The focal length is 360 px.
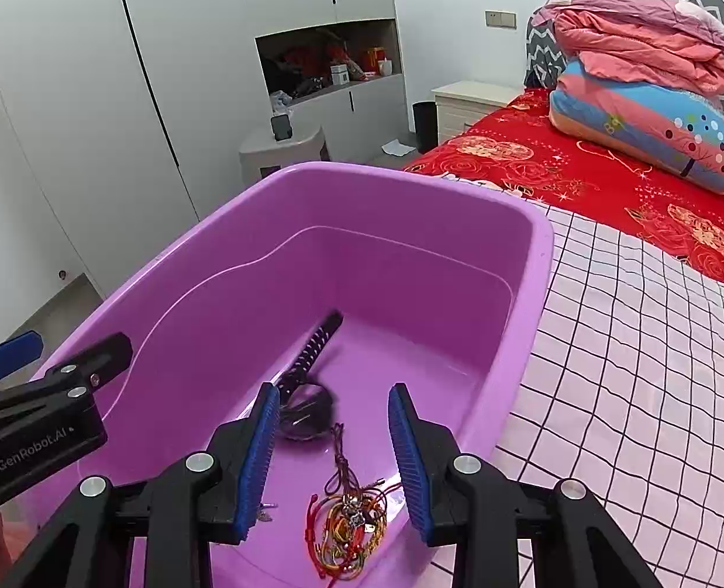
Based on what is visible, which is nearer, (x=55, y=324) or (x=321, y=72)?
(x=55, y=324)

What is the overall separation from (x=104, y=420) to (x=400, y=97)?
2.344m

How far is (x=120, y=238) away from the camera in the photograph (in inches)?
45.15

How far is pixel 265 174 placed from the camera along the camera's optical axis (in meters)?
1.267

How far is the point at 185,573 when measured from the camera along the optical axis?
46 mm

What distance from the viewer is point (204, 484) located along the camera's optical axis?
2.82 inches

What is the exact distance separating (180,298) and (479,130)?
3.179 feet

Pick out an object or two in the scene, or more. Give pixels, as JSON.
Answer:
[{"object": "checked sheet", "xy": [653, 359]}, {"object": "string bracelet", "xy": [349, 528]}]

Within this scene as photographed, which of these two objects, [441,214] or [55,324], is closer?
[441,214]

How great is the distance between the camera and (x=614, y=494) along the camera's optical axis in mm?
233

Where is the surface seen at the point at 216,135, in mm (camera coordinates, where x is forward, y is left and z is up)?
(1290, 582, 662)

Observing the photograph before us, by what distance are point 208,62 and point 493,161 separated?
1.135 metres

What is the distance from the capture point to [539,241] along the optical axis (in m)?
0.208

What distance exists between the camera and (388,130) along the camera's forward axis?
6.935 feet

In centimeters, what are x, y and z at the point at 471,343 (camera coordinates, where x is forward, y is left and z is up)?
(33.5, -10.6, -4.7)

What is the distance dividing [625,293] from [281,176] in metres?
0.466

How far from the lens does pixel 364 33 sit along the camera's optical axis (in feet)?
6.152

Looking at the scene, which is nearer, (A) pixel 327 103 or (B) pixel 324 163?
(B) pixel 324 163
